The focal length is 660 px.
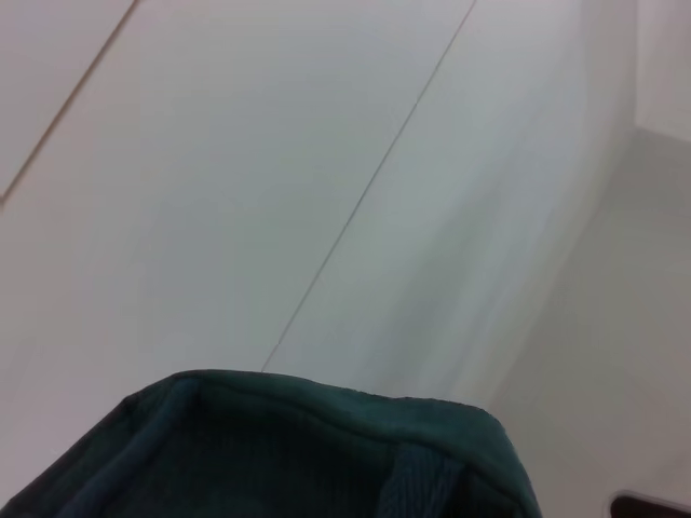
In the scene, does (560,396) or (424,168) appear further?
(560,396)

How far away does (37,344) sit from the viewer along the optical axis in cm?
47.7

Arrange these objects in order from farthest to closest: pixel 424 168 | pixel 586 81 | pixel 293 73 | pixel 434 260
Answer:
1. pixel 586 81
2. pixel 434 260
3. pixel 424 168
4. pixel 293 73

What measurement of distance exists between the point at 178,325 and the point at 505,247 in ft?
2.730

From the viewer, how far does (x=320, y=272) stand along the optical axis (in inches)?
29.58

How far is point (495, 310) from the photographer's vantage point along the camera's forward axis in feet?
4.547

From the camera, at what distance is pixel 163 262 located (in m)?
0.545

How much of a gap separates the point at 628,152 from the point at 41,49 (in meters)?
1.710

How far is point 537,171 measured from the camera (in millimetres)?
1241

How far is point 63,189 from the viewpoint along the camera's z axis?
1.454 ft

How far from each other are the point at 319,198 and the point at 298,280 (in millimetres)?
96

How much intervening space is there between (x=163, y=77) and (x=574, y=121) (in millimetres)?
1023

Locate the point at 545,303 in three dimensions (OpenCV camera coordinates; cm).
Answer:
(55.4, 11.2, 176.3)

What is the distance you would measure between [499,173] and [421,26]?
42.4 cm

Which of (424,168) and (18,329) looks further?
(424,168)

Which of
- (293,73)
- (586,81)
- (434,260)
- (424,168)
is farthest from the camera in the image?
(586,81)

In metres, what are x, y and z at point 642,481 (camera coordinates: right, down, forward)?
(0.725, 0.525, 1.581)

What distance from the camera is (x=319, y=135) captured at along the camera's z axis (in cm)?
64.5

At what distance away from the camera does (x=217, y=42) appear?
1.631ft

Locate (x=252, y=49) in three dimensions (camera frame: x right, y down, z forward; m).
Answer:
(-0.069, -0.170, 0.528)

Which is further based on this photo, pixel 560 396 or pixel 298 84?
pixel 560 396

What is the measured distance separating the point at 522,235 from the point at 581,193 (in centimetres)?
33.9

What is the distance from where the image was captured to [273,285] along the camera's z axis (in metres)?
0.687
